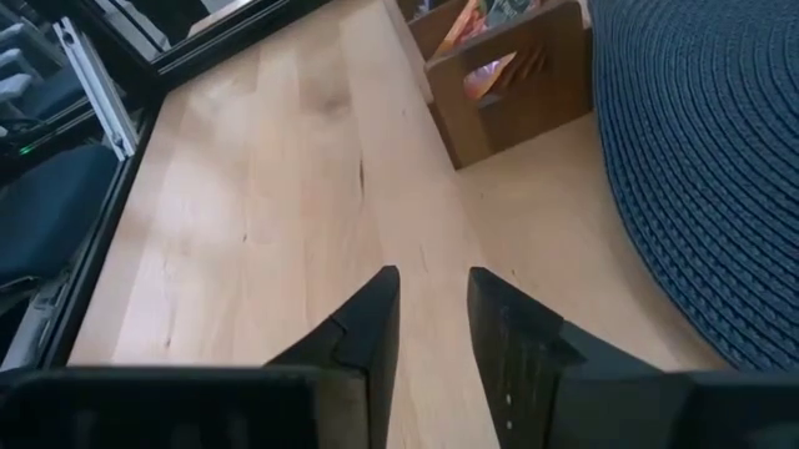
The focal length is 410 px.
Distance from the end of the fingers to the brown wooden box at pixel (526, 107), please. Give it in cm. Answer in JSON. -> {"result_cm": 13.2}
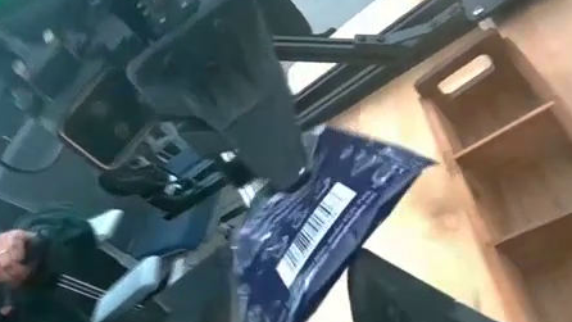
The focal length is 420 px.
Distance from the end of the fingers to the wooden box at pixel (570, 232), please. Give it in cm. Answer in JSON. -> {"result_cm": 20.7}
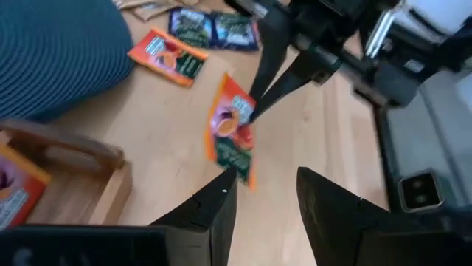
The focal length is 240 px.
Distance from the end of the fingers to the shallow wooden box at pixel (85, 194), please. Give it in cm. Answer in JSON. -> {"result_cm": 14.6}
